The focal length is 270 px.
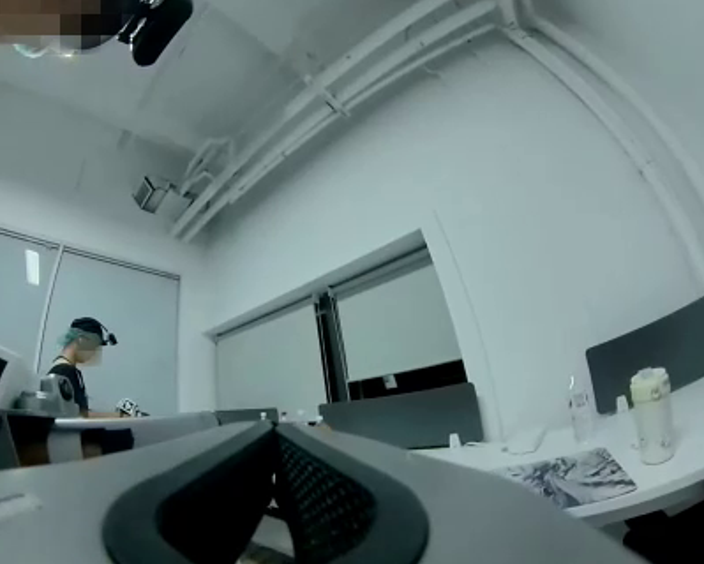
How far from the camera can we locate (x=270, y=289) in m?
1.860

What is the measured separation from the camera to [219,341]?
2301 mm

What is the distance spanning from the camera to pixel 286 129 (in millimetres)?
1840

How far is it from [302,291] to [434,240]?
3.014 ft

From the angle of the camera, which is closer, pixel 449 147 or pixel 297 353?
pixel 449 147

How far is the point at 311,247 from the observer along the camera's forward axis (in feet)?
5.759

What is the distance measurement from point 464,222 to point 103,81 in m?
3.041

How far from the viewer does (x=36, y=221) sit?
3.819 feet

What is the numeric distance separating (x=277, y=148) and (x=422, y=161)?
1.015 meters

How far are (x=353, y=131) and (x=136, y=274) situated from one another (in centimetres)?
218.5

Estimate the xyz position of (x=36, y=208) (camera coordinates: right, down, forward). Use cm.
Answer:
(-253.2, -68.0, 117.5)

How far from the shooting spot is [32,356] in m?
0.935

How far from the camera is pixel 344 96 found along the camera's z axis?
5.094 ft

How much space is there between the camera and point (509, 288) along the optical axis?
112.4 cm

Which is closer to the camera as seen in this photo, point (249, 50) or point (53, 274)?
point (53, 274)

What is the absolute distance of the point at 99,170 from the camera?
5.785 feet

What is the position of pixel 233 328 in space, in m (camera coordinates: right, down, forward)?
(-1.063, 0.431, 2.222)

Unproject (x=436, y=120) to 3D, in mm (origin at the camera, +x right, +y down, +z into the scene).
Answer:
(534, -935, 1476)

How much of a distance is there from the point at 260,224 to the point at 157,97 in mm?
1568

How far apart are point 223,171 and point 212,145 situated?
36.8 cm
